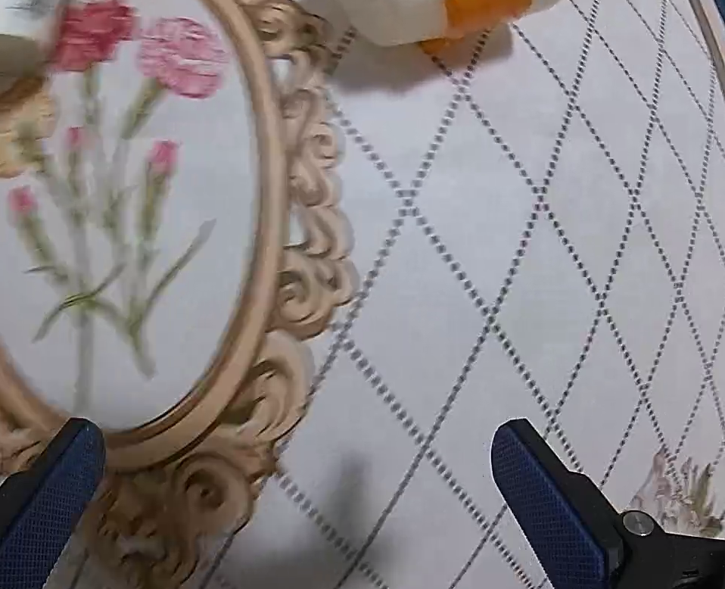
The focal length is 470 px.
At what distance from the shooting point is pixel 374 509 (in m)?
0.224

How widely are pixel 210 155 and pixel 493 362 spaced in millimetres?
176

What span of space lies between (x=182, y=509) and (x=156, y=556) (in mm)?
35

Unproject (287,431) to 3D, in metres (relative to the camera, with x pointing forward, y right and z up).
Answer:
(0.216, -0.035, -0.066)

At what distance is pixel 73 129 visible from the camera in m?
0.193

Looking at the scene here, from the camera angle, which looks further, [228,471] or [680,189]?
[680,189]

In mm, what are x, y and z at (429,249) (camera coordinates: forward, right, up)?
(229, 33, 22)

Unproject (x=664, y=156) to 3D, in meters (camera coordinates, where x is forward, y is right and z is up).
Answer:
(0.263, 0.212, 0.092)

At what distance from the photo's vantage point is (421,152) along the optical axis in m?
0.228

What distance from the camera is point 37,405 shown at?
190mm

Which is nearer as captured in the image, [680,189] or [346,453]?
[346,453]

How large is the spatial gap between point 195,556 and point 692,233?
1.220 feet

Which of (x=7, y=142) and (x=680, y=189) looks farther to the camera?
(x=680, y=189)

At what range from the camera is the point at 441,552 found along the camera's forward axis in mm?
232

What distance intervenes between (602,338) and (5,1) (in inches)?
14.05

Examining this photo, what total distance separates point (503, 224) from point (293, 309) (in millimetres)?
118

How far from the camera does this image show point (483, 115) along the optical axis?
0.235m

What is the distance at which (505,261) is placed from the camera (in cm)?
23.7

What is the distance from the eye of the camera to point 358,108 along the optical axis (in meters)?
0.222

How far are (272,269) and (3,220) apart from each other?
5.77 inches

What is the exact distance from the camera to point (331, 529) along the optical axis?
22.0 cm
